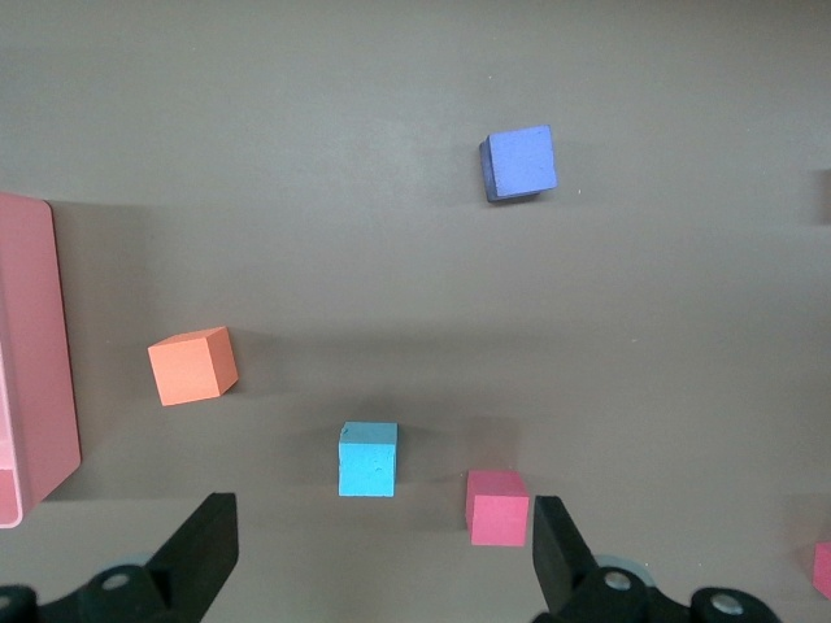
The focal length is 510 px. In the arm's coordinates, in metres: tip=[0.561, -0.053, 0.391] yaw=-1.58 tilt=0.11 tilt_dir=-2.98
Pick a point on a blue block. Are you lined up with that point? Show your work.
Blue block: pixel (517, 156)
Spot straight below the gripper: (403, 305)
Offset right in the image ≈ 0.112 m
Offset up in the image ≈ 0.149 m
Image right, in the arm's axes = (cos(yaw), sin(yaw)) = (cos(-1.58), sin(-1.58)) = (-0.009, -1.000)
Image up, in the arm's axes = (-sin(yaw), cos(yaw)) = (1.000, -0.009)
Move = offset right × image right + offset up × image up = 0.112 × (-0.009, -1.000) + 0.149 × (1.000, -0.009) = (0.148, -0.113) m
Goal = tip + move = (0.561, -0.053) + (0.148, -0.113) = (0.709, -0.166) m
Length of the move = √(0.148² + (-0.113)²) = 0.186 m
Lined up (within 0.02 m)? 0.186 ≥ 0.02, so no
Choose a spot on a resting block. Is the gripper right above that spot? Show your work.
Resting block: pixel (368, 444)
Spot straight below the gripper: (403, 305)
Offset right in the image ≈ -0.039 m
Offset up in the image ≈ -0.131 m
Image right, in the arm's axes = (cos(yaw), sin(yaw)) = (cos(-1.58), sin(-1.58)) = (-0.009, -1.000)
Image up, in the arm's axes = (-sin(yaw), cos(yaw)) = (1.000, -0.009)
Move = offset right × image right + offset up × image up = -0.039 × (-0.009, -1.000) + (-0.131) × (1.000, -0.009) = (-0.131, 0.040) m
Goal = tip + move = (0.561, -0.053) + (-0.131, 0.040) = (0.430, -0.013) m
Length of the move = √((-0.131)² + 0.040²) = 0.137 m
Lined up (within 0.02 m)? 0.137 ≥ 0.02, so no
